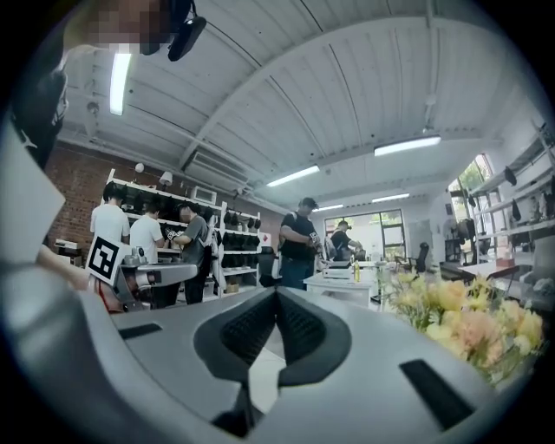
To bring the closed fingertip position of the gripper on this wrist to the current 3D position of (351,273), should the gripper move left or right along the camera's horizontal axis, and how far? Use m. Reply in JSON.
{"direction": "right", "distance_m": 0.807}

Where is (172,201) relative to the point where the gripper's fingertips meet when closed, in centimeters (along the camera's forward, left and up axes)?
(165.1, 174.8, 40.1)

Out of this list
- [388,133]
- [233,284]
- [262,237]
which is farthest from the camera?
[262,237]

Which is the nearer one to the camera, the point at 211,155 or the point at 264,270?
the point at 211,155

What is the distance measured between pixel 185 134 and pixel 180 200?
1.07 m

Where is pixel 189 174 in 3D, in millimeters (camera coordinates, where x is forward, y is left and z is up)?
(2487, 2027, 1085)

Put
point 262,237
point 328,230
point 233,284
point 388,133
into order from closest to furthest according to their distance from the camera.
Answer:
point 388,133
point 233,284
point 262,237
point 328,230

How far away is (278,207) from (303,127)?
117.06 inches

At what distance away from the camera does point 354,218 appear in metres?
5.06

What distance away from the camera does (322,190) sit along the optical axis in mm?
4123

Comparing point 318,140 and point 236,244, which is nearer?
point 318,140

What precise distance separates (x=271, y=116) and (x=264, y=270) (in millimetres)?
2856

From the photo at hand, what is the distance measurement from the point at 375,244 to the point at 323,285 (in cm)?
483.8

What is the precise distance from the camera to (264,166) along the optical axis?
2.89 meters

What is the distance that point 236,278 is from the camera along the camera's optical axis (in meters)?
2.92

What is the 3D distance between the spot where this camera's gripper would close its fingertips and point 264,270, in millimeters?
2803

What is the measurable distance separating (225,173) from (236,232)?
1.32 metres

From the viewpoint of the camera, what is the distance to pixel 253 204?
416.0 cm

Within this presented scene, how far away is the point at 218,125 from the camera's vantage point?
5.602ft

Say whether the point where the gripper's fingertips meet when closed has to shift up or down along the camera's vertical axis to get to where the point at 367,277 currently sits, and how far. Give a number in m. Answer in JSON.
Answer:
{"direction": "down", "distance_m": 0.518}

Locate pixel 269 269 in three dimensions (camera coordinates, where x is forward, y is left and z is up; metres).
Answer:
(2.771, 0.229, -1.025)

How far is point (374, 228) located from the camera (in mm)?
4575

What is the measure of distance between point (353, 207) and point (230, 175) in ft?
15.88

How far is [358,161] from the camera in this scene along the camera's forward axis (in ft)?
8.40

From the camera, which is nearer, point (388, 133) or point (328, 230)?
point (388, 133)

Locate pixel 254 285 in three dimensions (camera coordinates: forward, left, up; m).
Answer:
(3.125, 0.646, -1.620)

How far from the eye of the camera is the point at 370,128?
5.398ft
